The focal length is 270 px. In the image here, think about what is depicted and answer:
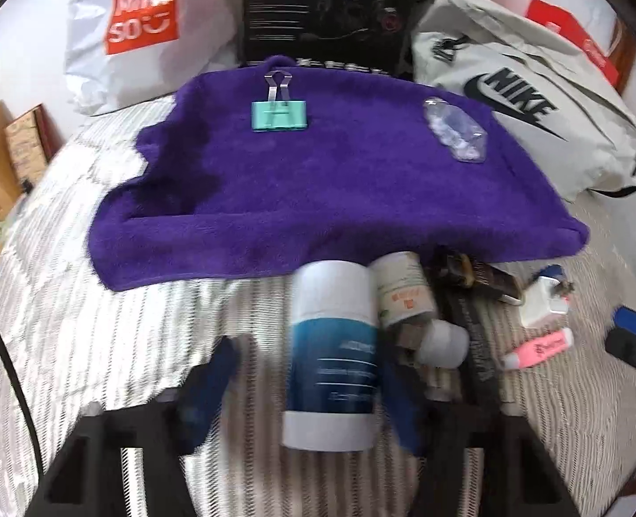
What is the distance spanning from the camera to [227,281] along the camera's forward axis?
0.454 feet

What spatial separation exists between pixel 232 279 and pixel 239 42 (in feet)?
1.056

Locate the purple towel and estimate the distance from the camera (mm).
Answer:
(306, 195), 170 mm

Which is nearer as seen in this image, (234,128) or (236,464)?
(236,464)

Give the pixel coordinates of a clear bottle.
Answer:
(454, 130)

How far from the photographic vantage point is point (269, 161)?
7.30 inches

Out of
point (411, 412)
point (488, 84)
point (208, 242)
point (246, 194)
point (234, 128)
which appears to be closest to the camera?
point (411, 412)

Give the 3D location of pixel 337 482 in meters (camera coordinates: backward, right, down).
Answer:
(-0.089, 0.010, 0.098)

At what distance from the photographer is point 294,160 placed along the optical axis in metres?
0.188

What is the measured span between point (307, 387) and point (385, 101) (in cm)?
28.0

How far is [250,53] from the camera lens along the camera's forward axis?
0.888ft

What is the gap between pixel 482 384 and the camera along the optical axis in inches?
4.35

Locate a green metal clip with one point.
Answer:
[280, 112]

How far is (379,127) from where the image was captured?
0.230 metres

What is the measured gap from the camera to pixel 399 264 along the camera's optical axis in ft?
0.405

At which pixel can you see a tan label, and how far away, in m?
(402, 292), 0.117 m

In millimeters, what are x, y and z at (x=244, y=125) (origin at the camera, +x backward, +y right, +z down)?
(-209, -62, -116)

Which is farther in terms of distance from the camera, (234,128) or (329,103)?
(329,103)

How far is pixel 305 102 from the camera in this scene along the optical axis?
238 millimetres

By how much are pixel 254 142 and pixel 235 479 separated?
0.218m

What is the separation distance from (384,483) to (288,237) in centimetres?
12.4
